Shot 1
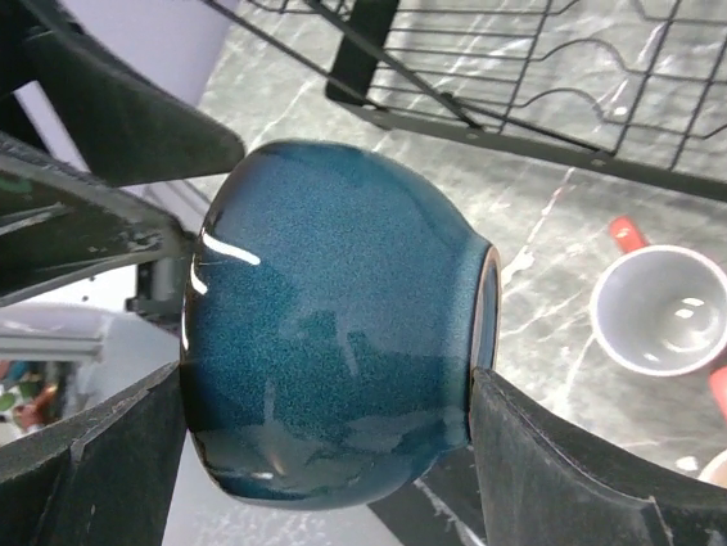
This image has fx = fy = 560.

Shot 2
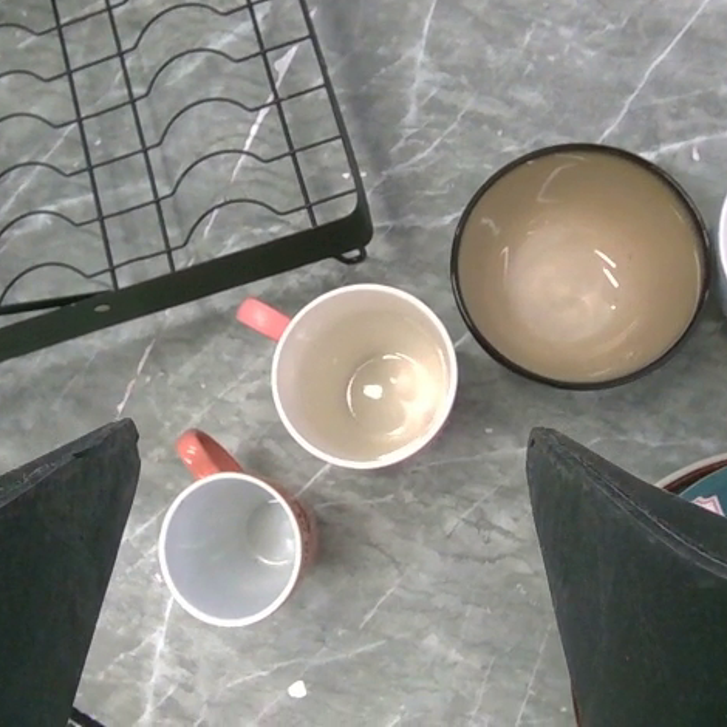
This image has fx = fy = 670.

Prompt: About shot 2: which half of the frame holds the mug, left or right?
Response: left

